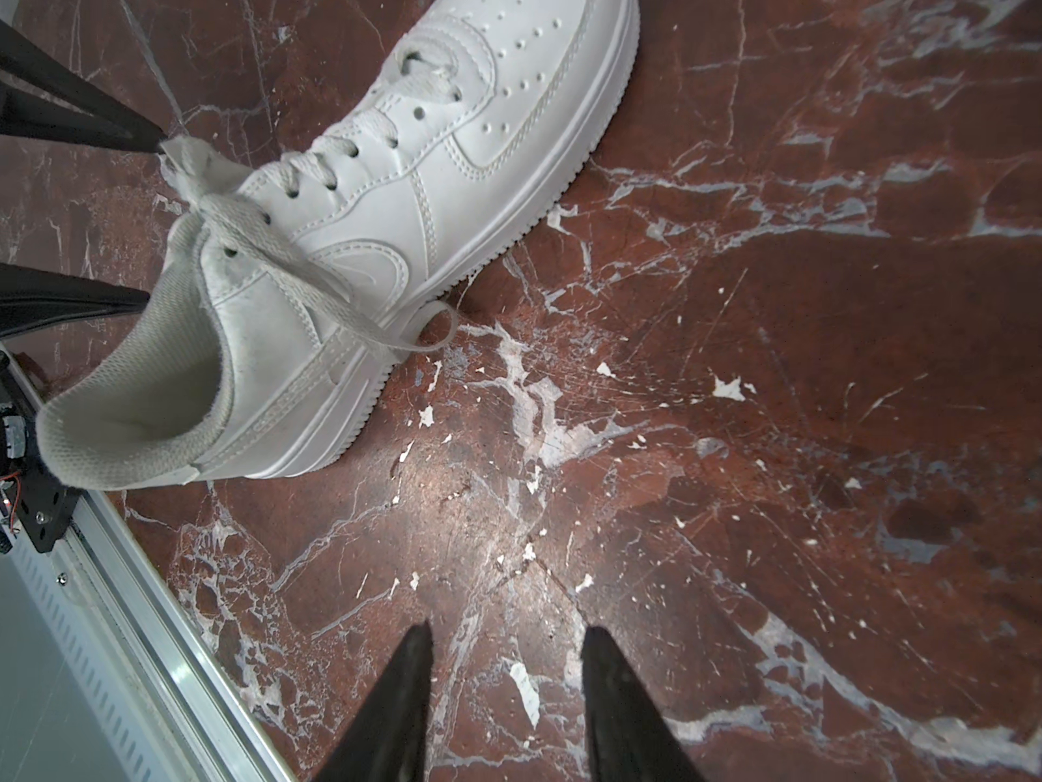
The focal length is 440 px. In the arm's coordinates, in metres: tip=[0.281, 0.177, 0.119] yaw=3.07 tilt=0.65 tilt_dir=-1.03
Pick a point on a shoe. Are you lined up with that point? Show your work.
Shoe: pixel (319, 248)
Spot straight below the gripper: (597, 526)
Gap right in the image ≈ -0.085 m
Gap up in the image ≈ 0.103 m
Image right, in the arm's axes = (cos(yaw), sin(yaw)) = (cos(3.07), sin(3.07)) = (-0.997, 0.072)
Image up, in the arm's axes = (-sin(yaw), cos(yaw)) = (-0.072, -0.997)
Move = gap right · image right + gap up · image up = -0.085 · (-0.997, 0.072) + 0.103 · (-0.072, -0.997) = (0.077, -0.109) m
Goal = tip + move = (0.281, 0.177) + (0.077, -0.109) = (0.358, 0.068) m
Length of the move = √(0.077² + (-0.109)²) = 0.133 m
Lined up (within 0.02 m)? 0.133 ≥ 0.02, so no
